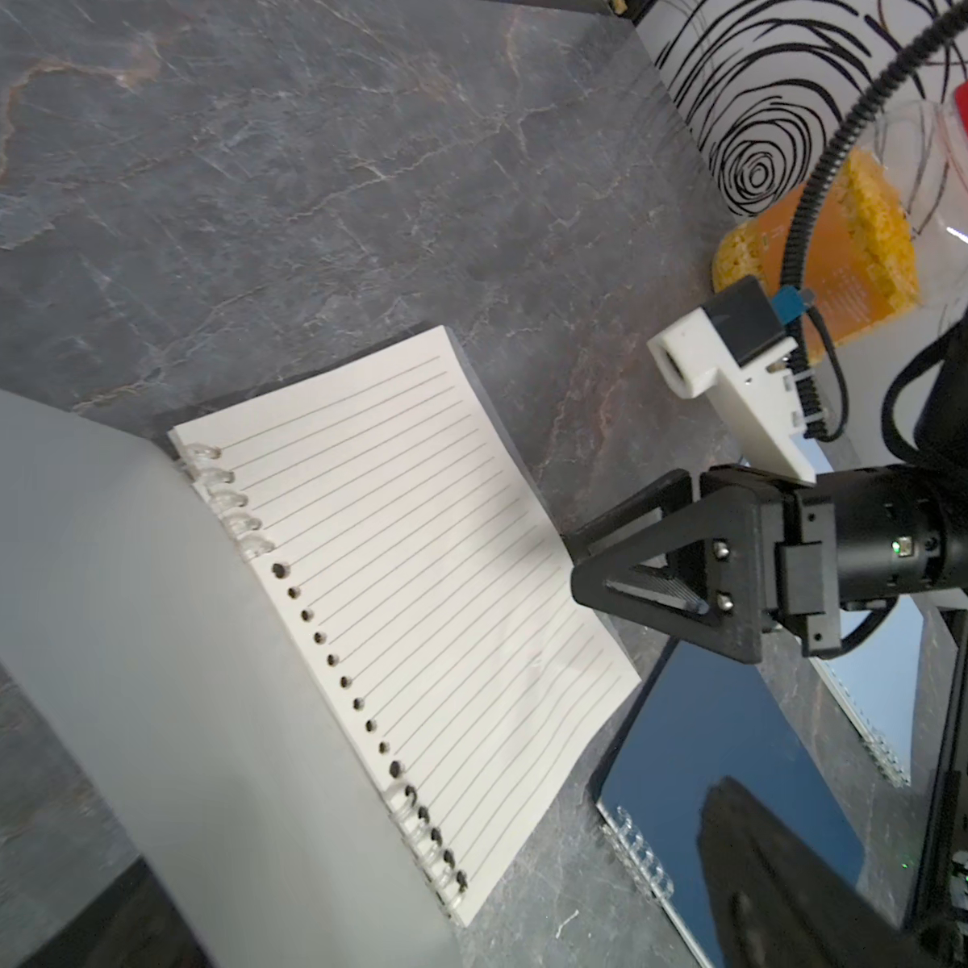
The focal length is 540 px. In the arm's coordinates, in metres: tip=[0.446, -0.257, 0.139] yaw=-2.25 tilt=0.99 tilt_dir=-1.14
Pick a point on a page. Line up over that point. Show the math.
Page: pixel (381, 509)
Going straight down, the gripper lands at: (292, 759)
Gap right in the picture ≈ 0.031 m
Gap up in the picture ≈ 0.093 m
Picture right, in the arm's axes = (cos(yaw), sin(yaw)) = (cos(-2.25), sin(-2.25)) = (-0.628, -0.778)
Picture up, in the arm's axes = (-sin(yaw), cos(yaw)) = (0.778, -0.628)
Move = gap right × picture right + gap up × picture up = 0.031 × (-0.628, -0.778) + 0.093 × (0.778, -0.628) = (0.053, -0.083) m
New position = tip + move = (0.446, -0.257) + (0.053, -0.083) = (0.499, -0.340) m
Length of the move = √(0.053² + (-0.083)²) = 0.098 m
Already lined up (within 0.02 m)? 0.098 ≥ 0.02, so no
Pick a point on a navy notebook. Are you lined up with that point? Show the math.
Navy notebook: pixel (709, 728)
Going straight down, the gripper lands at: (292, 759)
Gap right in the picture ≈ 0.244 m
Gap up in the picture ≈ 0.005 m
Picture right, in the arm's axes = (cos(yaw), sin(yaw)) = (cos(-2.25), sin(-2.25)) = (-0.628, -0.778)
Picture up, in the arm's axes = (-sin(yaw), cos(yaw)) = (0.778, -0.628)
Move = gap right × picture right + gap up × picture up = 0.244 × (-0.628, -0.778) + 0.005 × (0.778, -0.628) = (-0.149, -0.193) m
New position = tip + move = (0.446, -0.257) + (-0.149, -0.193) = (0.297, -0.450) m
Length of the move = √((-0.149)² + (-0.193)²) = 0.244 m
Lined up (within 0.02 m)? 0.244 ≥ 0.02, so no
